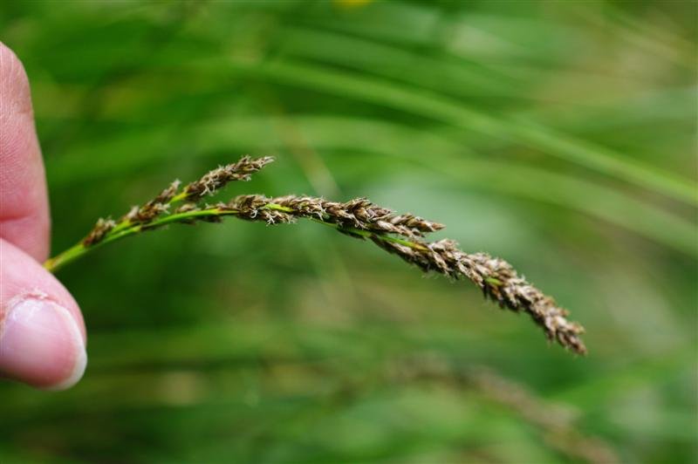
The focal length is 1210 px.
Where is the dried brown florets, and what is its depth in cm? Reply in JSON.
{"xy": [359, 226], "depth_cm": 16.9}
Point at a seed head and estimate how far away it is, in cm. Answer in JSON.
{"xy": [225, 176], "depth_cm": 17.5}
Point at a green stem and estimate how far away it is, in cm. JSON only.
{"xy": [188, 217], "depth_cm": 17.9}
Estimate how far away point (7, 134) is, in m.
0.191
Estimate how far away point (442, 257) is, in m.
0.171
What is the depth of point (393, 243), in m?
0.173
